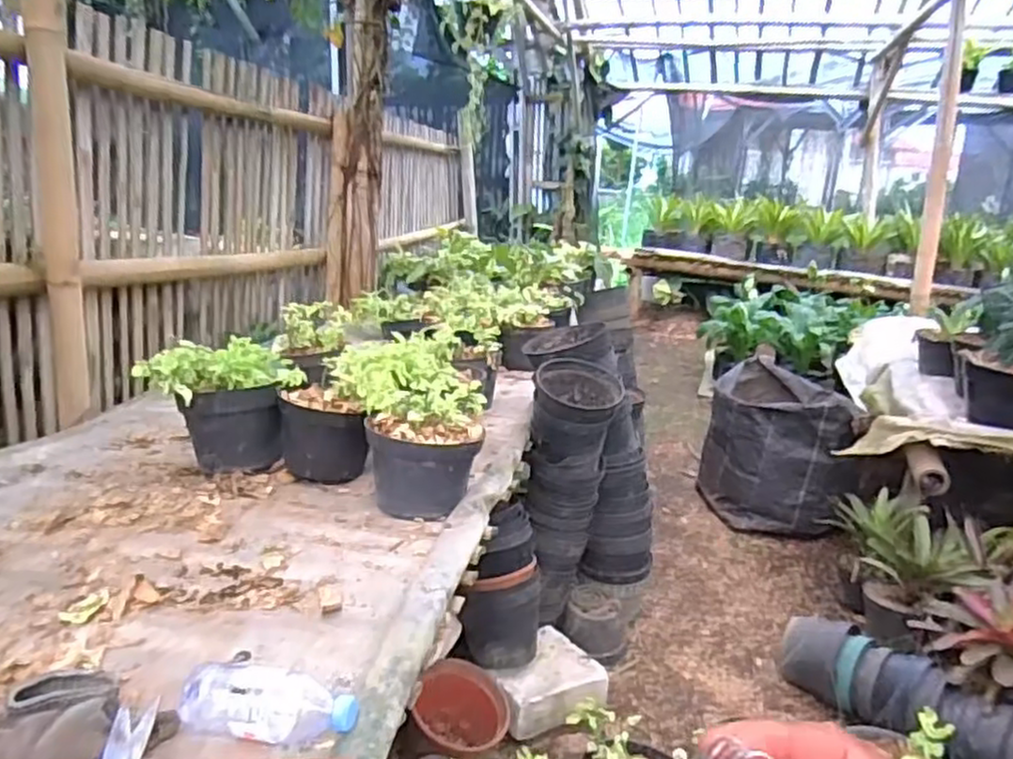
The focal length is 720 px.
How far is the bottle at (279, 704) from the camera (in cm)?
60.2
